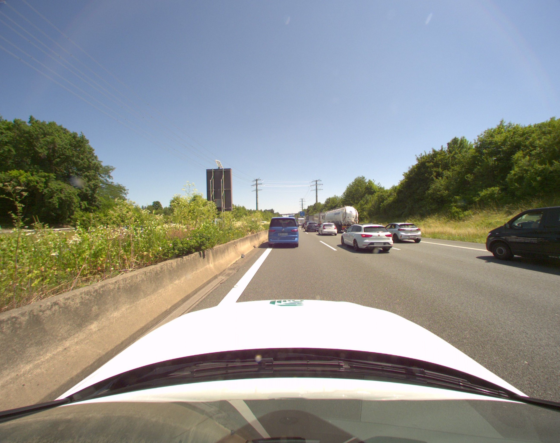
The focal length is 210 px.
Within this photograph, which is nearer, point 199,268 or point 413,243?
point 199,268

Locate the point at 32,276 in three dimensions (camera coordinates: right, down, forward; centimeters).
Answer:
(-280, 62, 233)

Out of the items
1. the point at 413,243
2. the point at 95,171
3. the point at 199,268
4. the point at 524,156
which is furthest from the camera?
the point at 95,171

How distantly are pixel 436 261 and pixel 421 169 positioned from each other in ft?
109

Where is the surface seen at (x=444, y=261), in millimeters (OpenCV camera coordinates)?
(5947, 1519, 7764)

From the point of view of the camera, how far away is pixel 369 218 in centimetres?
5181

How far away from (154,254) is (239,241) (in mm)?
5786

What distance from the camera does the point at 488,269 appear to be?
6.37 meters

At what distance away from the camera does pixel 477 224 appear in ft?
65.1

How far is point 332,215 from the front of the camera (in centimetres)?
3497

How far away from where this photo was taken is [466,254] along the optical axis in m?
9.38

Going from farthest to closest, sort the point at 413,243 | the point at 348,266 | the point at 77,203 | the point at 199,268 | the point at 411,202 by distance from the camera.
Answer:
the point at 77,203, the point at 411,202, the point at 413,243, the point at 348,266, the point at 199,268

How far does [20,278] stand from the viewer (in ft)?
6.96

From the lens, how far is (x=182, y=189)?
559cm

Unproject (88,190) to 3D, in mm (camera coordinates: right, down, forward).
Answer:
(-39037, -5902, 41734)

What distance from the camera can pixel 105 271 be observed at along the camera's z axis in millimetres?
3470

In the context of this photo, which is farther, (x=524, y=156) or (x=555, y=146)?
(x=524, y=156)

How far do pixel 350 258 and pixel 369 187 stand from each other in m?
59.3

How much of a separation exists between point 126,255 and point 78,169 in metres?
59.5

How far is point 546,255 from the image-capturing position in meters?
6.60

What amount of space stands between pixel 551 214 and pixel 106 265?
38.4ft

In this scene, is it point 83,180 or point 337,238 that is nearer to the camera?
point 337,238

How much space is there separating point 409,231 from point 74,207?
5167 centimetres
